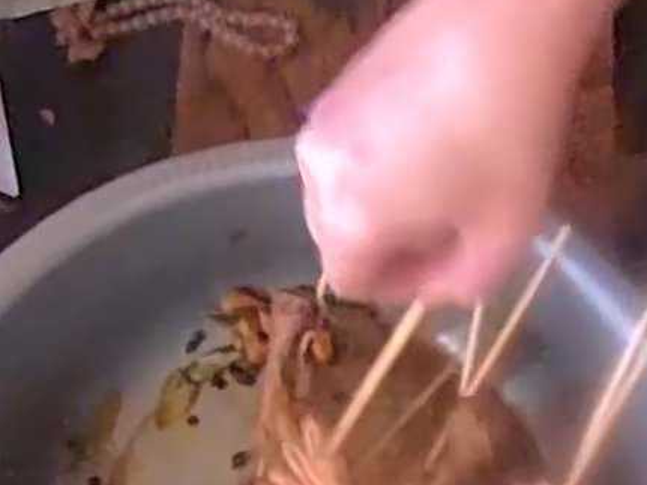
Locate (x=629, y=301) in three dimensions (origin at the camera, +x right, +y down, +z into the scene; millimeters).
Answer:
(116, 22, 386)

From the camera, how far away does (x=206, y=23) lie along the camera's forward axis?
1.763ft

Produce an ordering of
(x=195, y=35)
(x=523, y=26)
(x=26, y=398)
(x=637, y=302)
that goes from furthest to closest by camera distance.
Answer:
(x=195, y=35) > (x=26, y=398) > (x=637, y=302) > (x=523, y=26)

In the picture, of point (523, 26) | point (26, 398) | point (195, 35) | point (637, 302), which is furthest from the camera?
point (195, 35)

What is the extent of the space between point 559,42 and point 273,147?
0.517 feet

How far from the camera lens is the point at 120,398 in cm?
49.4

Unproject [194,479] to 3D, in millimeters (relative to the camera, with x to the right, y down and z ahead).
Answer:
(-58, 107, 485)

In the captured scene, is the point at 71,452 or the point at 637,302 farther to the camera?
the point at 71,452

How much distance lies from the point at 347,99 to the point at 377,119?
1.5cm

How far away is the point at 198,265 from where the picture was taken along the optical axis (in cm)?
46.0

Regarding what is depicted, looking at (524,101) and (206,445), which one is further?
(206,445)

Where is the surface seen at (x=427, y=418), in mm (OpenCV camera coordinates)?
(48, 80, 475)

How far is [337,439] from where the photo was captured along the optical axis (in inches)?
14.74

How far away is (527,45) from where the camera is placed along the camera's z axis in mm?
278

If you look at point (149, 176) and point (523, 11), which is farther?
point (149, 176)

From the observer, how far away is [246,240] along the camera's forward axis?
458 mm

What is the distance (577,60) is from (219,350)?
0.873 feet

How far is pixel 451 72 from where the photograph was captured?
28.1 cm

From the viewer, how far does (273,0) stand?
20.80 inches

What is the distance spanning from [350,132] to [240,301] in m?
0.198

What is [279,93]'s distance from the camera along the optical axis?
20.73 inches

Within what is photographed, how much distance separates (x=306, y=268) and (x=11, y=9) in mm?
206

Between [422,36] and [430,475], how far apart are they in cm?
20.4
